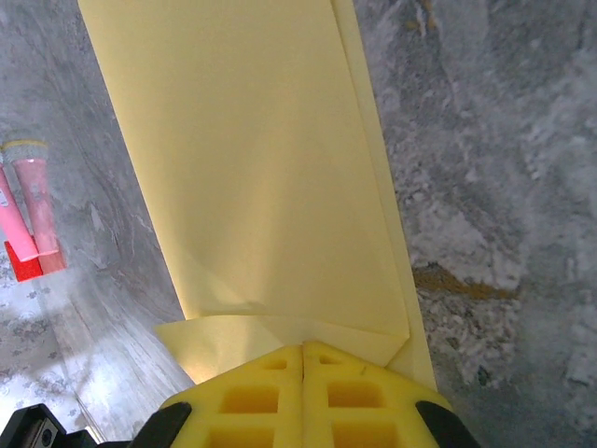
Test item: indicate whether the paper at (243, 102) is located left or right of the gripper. Left.
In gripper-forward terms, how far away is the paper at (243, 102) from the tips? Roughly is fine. About 2 centimetres.
